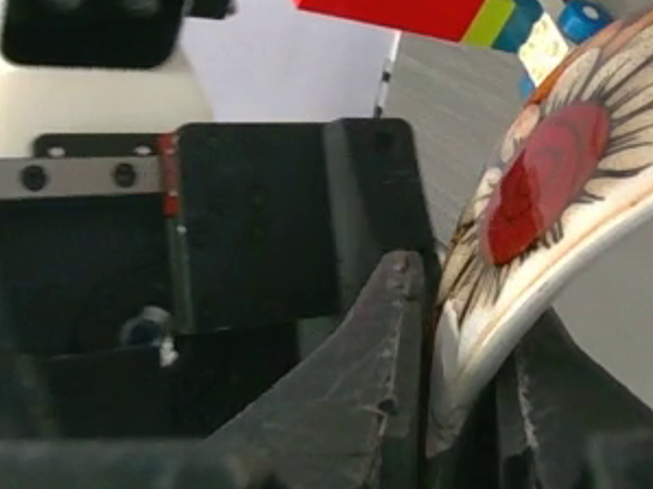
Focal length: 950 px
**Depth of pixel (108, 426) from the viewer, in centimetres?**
about 20.5 centimetres

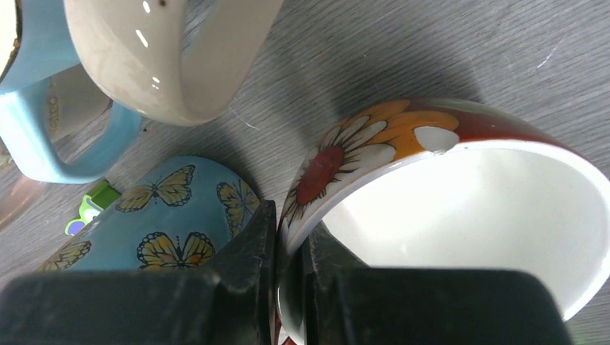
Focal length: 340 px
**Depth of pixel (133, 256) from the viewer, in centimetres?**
about 13.5 centimetres

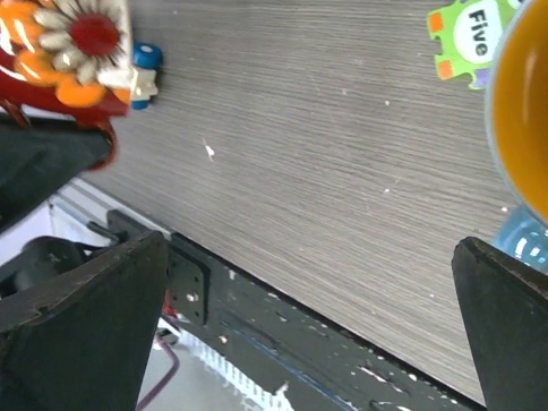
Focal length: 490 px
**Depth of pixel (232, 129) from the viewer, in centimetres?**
about 41.9 centimetres

